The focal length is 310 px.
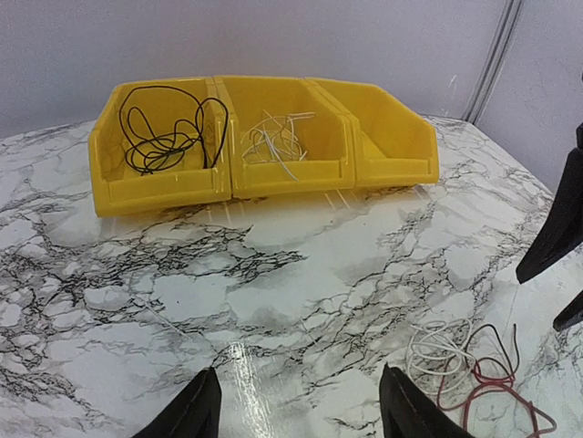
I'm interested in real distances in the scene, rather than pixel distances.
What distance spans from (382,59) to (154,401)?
2.004ft

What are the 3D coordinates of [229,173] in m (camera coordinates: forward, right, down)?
(0.254, -0.057, -0.043)

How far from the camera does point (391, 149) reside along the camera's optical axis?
403 millimetres

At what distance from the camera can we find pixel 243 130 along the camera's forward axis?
396 mm

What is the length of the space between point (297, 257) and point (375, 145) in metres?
0.253

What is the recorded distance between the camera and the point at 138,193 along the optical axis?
0.757 ft

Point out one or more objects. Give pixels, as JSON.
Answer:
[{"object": "white wire", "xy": [439, 351]}]

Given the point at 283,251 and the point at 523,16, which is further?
the point at 523,16

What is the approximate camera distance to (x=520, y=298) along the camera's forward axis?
25.6 centimetres

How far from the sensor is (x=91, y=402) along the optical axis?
0.140m

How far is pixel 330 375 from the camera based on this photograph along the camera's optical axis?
18.6cm

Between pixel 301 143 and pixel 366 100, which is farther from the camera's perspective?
pixel 366 100

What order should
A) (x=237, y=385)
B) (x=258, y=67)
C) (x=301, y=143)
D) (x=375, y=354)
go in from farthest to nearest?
(x=258, y=67) → (x=301, y=143) → (x=375, y=354) → (x=237, y=385)

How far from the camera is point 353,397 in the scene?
0.176 metres

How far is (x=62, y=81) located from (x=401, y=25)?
59.7 cm

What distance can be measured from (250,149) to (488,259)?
30.5 centimetres

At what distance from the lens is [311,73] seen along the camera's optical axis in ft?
1.640

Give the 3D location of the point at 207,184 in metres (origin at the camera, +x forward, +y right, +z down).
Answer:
(0.249, -0.075, -0.034)
